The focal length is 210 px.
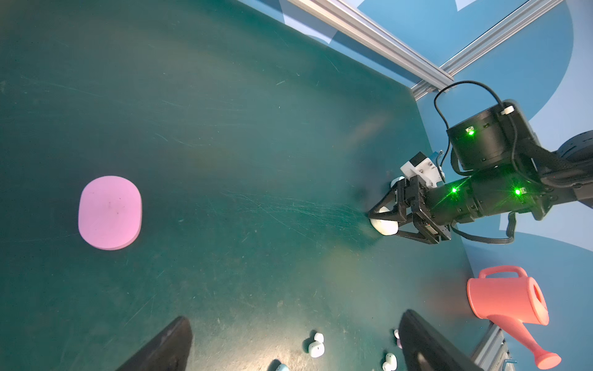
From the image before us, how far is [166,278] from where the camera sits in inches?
7.99

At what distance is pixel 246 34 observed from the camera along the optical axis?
0.340 m

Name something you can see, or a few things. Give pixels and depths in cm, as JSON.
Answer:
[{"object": "dark green mat", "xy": [225, 129], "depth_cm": 27.6}, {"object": "pink oval case", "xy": [109, 213], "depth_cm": 17.2}]

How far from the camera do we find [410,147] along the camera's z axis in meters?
0.565

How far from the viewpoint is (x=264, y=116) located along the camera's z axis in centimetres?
31.7

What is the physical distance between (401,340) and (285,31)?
0.476 m

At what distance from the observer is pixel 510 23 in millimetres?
487

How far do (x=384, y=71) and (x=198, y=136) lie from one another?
54.4 centimetres

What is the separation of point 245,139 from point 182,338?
24.4cm

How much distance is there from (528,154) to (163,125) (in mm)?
402

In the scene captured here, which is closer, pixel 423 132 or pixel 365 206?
pixel 365 206

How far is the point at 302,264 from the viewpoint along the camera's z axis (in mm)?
290

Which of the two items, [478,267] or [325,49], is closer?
[325,49]

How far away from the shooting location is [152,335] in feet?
0.614

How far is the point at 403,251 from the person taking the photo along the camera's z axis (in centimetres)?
43.1

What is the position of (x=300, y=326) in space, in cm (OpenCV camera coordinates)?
(1.1, 14.9, 26.7)

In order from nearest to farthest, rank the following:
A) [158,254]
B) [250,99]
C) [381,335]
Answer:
[158,254] → [250,99] → [381,335]

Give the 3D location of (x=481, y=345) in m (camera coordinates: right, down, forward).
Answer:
(0.472, 0.334, 0.516)
